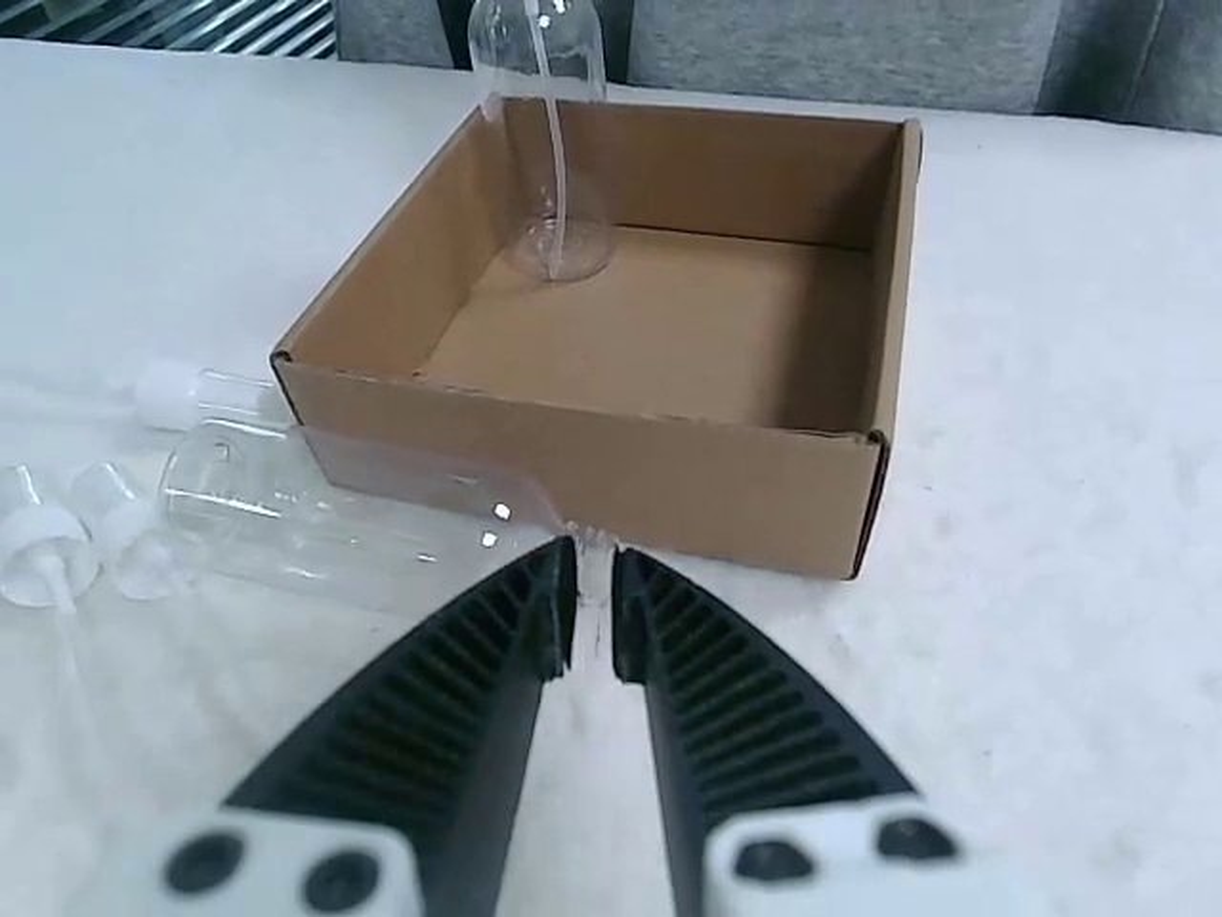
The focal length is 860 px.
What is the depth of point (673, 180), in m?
0.36
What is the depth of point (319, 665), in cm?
22.2
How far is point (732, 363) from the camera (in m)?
0.32
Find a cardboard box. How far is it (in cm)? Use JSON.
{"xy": [575, 461], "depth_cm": 23.4}
